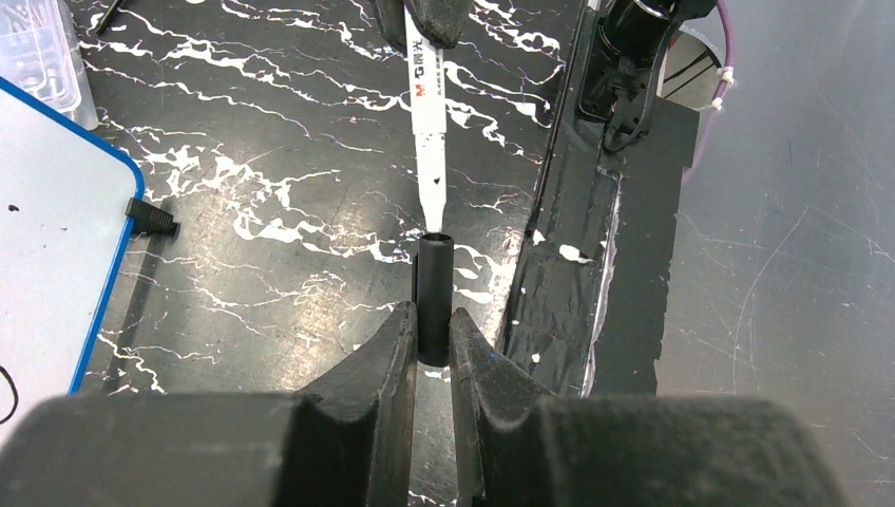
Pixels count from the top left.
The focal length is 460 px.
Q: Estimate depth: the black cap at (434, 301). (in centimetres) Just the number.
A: 13.9
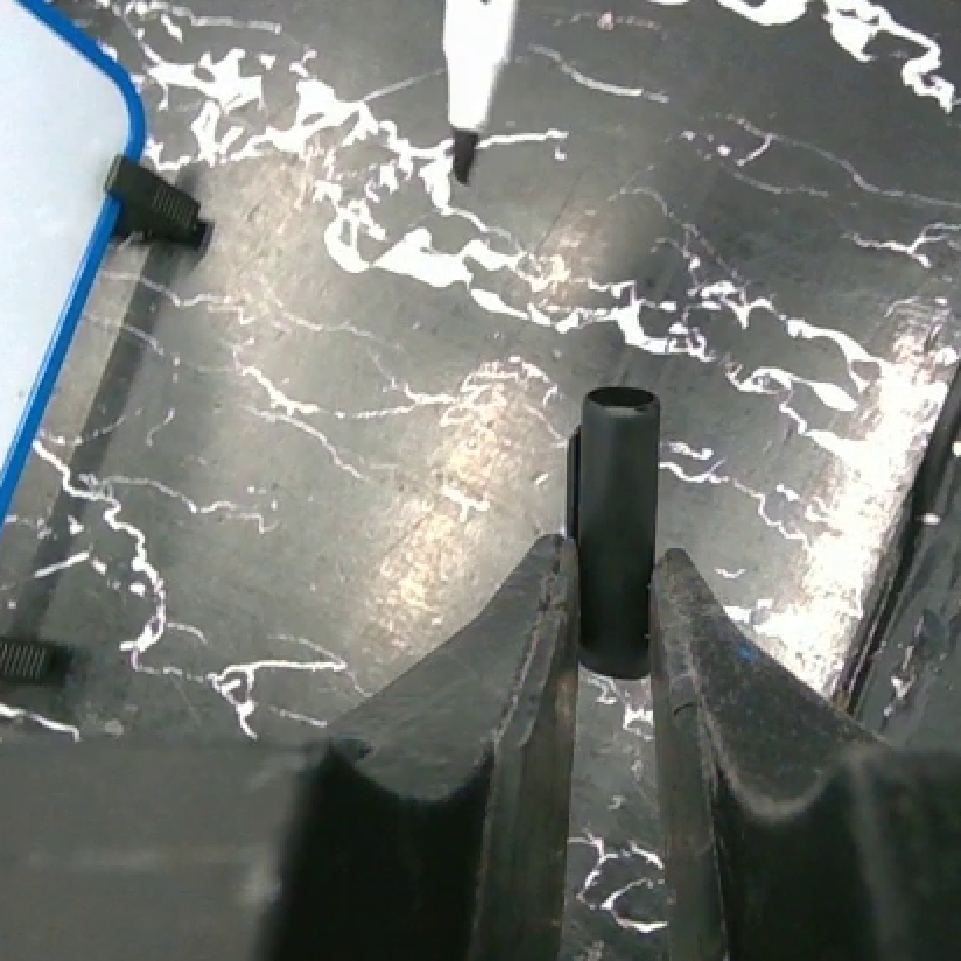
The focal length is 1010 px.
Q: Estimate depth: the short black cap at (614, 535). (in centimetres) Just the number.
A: 14.0
